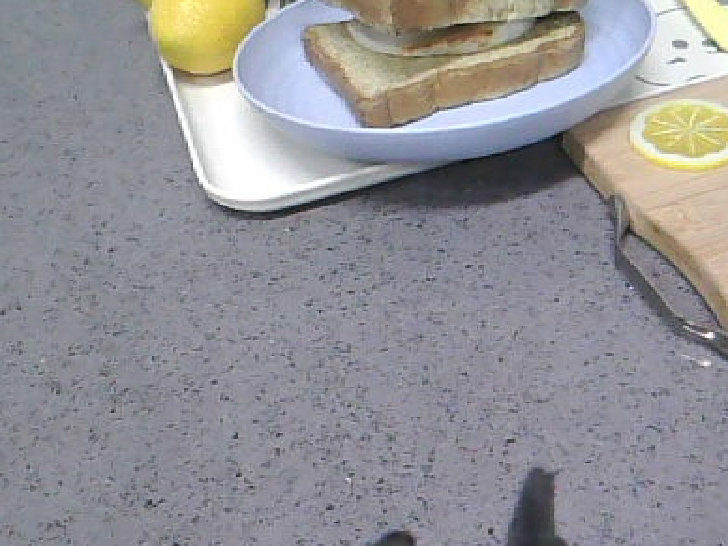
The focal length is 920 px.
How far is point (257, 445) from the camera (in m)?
0.364
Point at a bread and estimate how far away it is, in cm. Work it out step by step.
Pixel: (389, 92)
Opposite edges: (323, 76), (576, 64)
Size in the image = sqrt((576 - 323)^2 + (76 - 64)^2) = 253 px
Real size: about 13.7 cm
Distance = focal length * real size / size in the image = 920 * 13.7 / 253 = 49.8 cm
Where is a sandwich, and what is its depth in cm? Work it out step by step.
Pixel: (423, 47)
Opposite edges: (306, 54), (582, 54)
Size in the image = 582 - 306 = 276 px
Real size: about 15.4 cm
Distance = focal length * real size / size in the image = 920 * 15.4 / 276 = 51.3 cm
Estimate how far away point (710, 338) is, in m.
0.377
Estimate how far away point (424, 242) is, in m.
0.443
